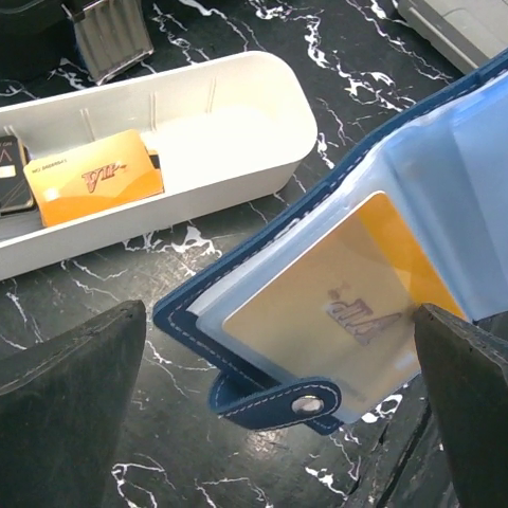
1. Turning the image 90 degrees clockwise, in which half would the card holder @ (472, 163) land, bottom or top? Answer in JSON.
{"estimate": "bottom"}
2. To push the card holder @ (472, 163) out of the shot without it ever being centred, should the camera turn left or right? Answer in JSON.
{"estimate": "left"}
